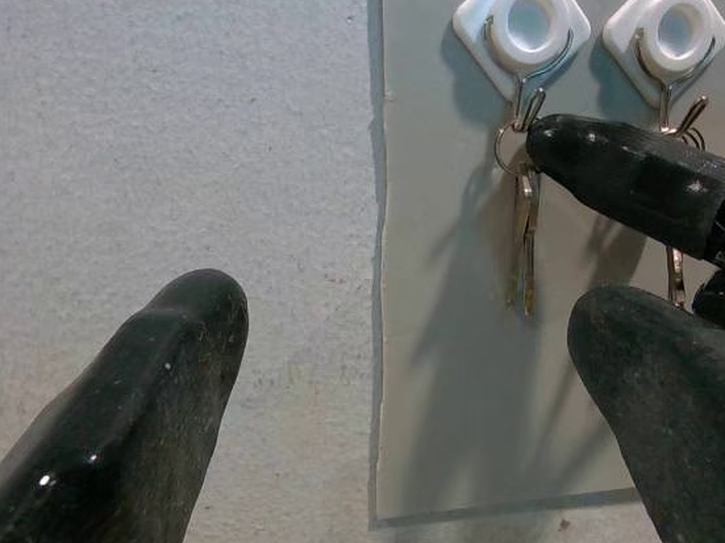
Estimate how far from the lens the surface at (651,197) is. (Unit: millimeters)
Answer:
161 mm.
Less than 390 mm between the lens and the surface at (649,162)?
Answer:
Yes.
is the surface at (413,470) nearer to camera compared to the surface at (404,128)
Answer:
No.
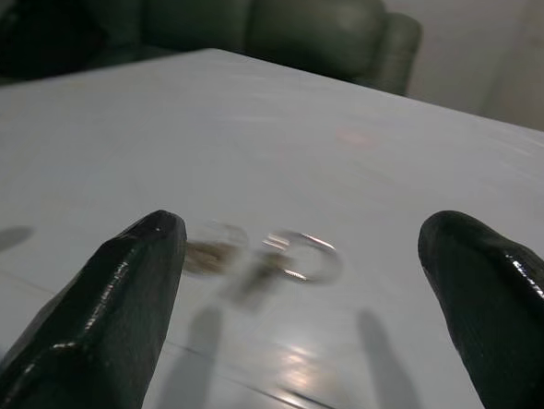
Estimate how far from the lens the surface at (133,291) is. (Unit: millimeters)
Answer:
67 mm.
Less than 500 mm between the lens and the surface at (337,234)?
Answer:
Yes.
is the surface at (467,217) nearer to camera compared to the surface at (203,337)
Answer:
Yes.
